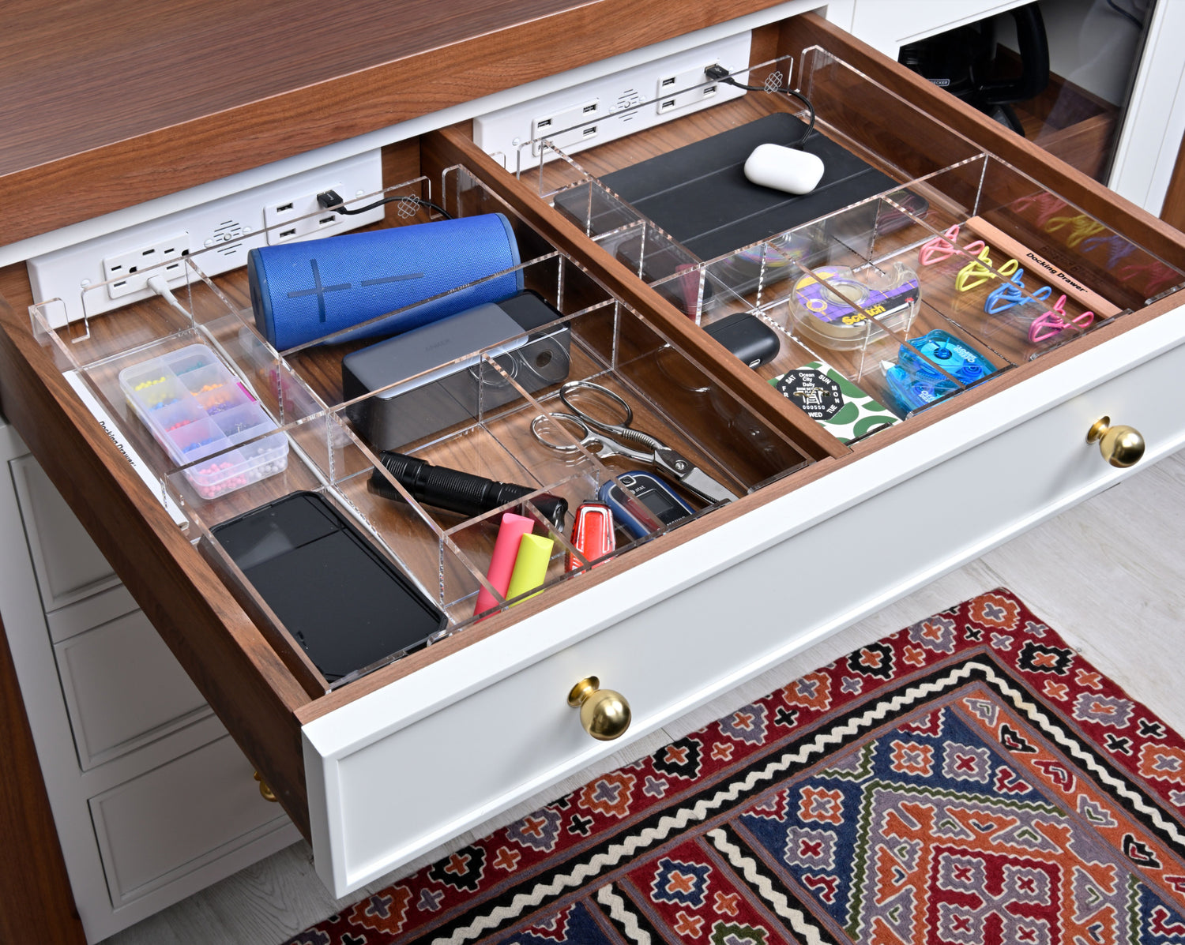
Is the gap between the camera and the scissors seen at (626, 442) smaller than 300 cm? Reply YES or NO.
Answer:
YES
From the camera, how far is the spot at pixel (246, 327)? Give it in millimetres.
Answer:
1462
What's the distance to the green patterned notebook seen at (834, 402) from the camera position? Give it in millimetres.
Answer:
1451
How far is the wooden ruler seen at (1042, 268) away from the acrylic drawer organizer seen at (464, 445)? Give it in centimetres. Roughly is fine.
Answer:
48
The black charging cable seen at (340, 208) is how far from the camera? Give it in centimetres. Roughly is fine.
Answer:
156
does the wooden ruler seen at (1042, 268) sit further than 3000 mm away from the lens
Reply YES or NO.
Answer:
NO
